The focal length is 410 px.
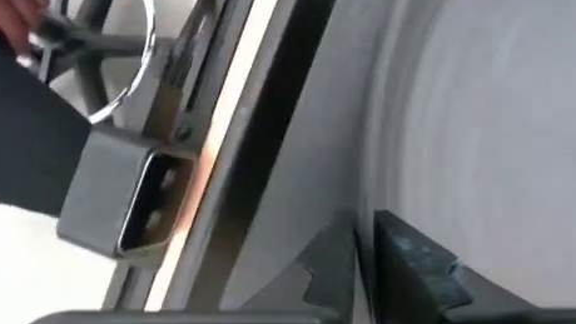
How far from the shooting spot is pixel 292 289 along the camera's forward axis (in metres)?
0.063

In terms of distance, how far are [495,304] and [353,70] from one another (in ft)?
0.449

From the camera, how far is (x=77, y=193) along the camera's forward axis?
157mm

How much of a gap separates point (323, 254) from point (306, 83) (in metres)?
0.118

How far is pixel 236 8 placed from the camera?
20.1cm

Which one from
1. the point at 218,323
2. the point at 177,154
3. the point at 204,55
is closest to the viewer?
the point at 218,323

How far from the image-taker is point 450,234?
129 millimetres

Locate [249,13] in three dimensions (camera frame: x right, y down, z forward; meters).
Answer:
(-0.018, -0.073, 0.200)

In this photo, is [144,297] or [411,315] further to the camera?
[144,297]

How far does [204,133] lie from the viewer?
7.71 inches

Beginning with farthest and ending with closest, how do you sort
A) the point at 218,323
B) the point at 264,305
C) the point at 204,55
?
the point at 204,55 → the point at 264,305 → the point at 218,323

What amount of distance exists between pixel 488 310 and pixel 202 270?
0.482 feet

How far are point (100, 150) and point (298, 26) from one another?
0.096 meters

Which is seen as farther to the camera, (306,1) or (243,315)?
(306,1)

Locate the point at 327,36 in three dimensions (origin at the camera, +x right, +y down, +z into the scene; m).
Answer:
(0.018, -0.057, 0.180)

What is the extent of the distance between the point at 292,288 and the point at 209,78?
155 mm

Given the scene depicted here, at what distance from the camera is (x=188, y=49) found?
0.620 feet

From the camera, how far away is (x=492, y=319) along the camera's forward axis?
0.158 feet

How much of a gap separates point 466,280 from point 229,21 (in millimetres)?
173

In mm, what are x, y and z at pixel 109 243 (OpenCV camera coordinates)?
(-64, 30, 154)

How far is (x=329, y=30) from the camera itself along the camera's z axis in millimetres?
180

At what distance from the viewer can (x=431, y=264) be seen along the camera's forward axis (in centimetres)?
7.1
